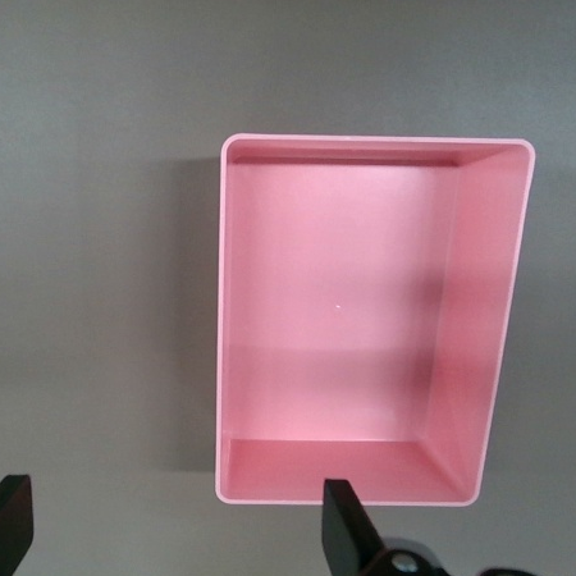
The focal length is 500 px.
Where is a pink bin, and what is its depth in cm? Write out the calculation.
Pixel: (369, 248)
Edges: (219, 318), (506, 323)
Span in the image = √((506 − 219)² + (323 − 318)²) = 287 px
Actual span ≈ 25.6 cm
Distance = focal length × actual span / span in the image = 500 × 25.6 / 287 = 44.6 cm
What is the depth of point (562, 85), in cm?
45.2
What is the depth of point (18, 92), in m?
0.46
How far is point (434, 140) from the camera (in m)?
0.38
